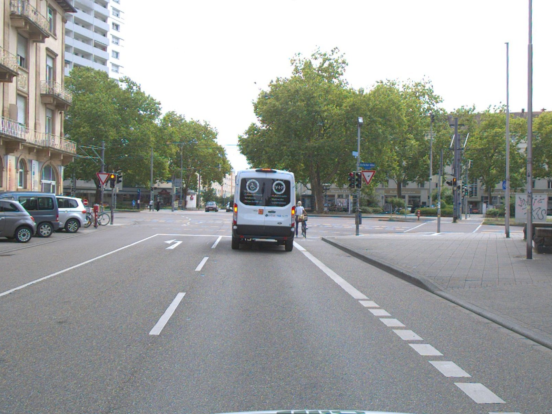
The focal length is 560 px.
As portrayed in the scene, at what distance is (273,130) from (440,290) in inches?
2585

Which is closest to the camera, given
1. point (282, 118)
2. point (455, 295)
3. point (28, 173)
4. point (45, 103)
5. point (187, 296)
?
point (187, 296)

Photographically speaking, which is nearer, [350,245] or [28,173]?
[350,245]

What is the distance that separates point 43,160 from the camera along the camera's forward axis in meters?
38.3

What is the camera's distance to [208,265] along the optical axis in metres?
13.5

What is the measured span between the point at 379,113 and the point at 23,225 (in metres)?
55.7

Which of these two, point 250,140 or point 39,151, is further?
point 250,140

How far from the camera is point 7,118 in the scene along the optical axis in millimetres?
33246

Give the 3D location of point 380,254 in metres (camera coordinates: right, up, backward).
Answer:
(3.08, -1.32, -16.33)

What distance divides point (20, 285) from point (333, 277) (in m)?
6.12

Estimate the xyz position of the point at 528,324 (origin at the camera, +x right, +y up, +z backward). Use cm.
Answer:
(329, -146, -717)

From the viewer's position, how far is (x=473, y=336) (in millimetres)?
6542

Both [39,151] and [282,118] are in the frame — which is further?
[282,118]

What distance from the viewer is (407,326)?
7108 mm

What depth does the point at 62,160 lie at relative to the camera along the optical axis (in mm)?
43174

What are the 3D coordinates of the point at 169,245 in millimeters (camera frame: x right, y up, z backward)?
(-3829, -1310, -20158)

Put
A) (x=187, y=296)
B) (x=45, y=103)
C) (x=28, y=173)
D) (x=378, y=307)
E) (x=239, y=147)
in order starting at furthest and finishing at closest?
(x=239, y=147), (x=45, y=103), (x=28, y=173), (x=187, y=296), (x=378, y=307)

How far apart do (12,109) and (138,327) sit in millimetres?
31338

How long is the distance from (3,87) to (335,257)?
2517cm

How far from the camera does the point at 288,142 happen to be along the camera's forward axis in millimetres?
70443

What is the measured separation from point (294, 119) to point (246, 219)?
52.8 m

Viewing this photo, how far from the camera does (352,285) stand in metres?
10.7

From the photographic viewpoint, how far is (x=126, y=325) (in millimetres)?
6891
